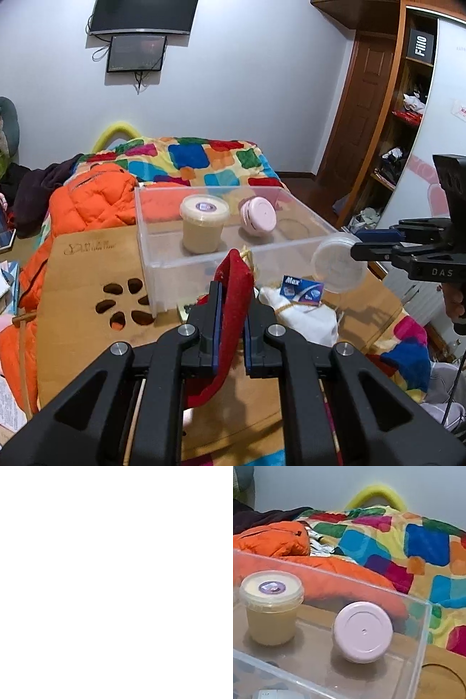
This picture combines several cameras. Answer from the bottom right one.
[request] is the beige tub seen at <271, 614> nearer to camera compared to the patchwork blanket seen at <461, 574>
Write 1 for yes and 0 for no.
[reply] 1
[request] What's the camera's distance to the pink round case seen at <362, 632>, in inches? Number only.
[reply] 10.6
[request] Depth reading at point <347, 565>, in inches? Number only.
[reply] 20.5
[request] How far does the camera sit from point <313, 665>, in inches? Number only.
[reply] 11.0
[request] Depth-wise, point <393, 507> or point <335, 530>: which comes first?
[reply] point <335, 530>
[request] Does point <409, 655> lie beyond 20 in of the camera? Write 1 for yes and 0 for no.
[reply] 0
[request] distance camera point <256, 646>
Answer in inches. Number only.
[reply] 11.5
